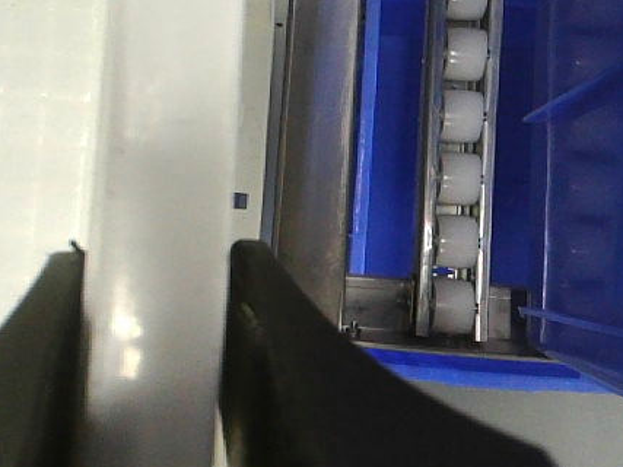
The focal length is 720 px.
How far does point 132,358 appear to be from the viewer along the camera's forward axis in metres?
0.094

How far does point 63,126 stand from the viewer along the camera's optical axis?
0.973 feet

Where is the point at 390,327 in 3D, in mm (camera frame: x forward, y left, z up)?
(409, -44, -52)

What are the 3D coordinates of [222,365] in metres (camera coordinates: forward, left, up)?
(0.099, 0.012, -0.018)

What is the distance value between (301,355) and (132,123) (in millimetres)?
37

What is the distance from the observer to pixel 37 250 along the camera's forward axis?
0.970 ft

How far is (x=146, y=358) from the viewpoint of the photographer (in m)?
0.094

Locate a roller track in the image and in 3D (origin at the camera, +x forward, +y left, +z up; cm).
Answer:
(461, 121), at (40.2, -8.3, 6.2)

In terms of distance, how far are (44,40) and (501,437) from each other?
27.6 cm

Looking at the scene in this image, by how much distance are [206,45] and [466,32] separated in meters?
0.334

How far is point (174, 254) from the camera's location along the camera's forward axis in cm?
9.5

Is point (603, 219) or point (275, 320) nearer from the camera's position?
point (275, 320)

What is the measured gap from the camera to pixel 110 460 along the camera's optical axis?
0.295ft

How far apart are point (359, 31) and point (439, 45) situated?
0.069 metres

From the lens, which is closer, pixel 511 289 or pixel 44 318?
pixel 44 318

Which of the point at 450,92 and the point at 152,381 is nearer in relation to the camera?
the point at 152,381

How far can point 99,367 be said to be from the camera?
0.093 meters

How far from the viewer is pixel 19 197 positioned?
294 millimetres
